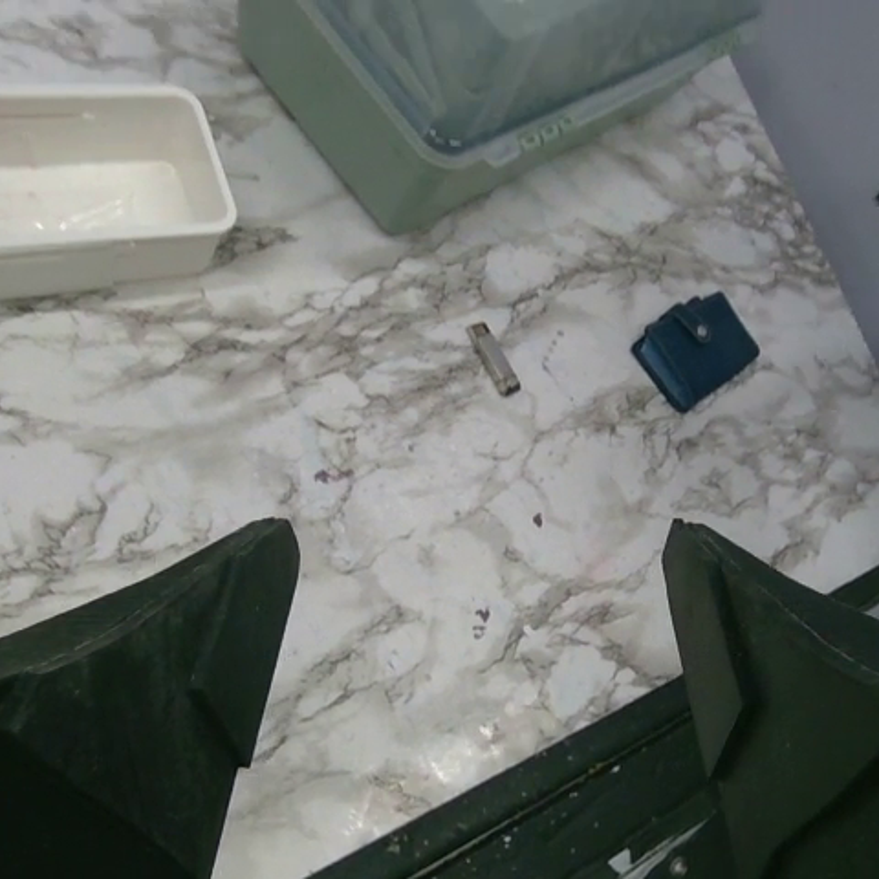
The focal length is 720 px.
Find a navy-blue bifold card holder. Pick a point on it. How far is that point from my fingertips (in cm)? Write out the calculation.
Where the fingertips would meet: at (479, 539), depth ≈ 14.9 cm
Navy-blue bifold card holder: at (698, 347), depth ≈ 60.5 cm
Forward = object depth - fingertip depth = 60.5 - 14.9 = 45.6 cm
Right of the fingertips ≈ 16.4 cm
Down from the fingertips ≈ -10.4 cm
Straight-line distance = √(forward² + right² + down²) = √(45.6² + 16.4² + (-10.4)²) = 49.6 cm
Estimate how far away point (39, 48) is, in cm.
45.4
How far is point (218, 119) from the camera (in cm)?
49.4
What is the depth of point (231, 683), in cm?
11.8
